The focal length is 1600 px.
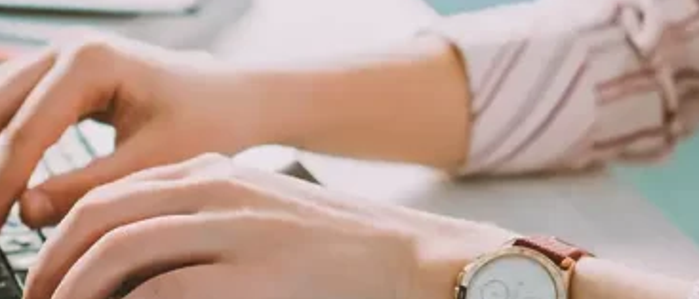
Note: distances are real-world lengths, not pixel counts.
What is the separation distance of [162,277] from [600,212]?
1.04 feet

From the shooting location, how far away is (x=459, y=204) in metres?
0.87

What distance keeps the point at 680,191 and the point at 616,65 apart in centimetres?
152

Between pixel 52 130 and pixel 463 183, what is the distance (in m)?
0.25

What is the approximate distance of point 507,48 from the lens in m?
0.95

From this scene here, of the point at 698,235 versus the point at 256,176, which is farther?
the point at 698,235

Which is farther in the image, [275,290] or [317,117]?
[317,117]

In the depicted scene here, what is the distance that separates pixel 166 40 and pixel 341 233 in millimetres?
416

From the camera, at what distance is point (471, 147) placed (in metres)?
0.89

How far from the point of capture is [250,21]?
3.55 ft

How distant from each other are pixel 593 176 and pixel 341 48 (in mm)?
200

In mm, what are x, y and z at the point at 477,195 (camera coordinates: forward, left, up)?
(885, -71, -25)

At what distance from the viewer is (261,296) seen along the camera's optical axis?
62cm

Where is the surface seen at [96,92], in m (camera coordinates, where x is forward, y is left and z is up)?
(0.81, 0.13, 0.03)

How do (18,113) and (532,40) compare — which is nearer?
(18,113)

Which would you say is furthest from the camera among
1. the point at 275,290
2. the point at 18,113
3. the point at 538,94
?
the point at 538,94

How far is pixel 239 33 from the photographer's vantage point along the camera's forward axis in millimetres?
1059

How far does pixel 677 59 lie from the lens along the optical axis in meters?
0.97

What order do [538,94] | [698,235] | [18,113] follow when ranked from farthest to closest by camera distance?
[698,235] > [538,94] > [18,113]

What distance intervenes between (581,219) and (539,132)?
0.27ft

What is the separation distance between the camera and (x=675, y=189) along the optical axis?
2.45 metres

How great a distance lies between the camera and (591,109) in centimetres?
94

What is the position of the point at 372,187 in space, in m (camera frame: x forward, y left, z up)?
(0.88, -0.01, -0.02)
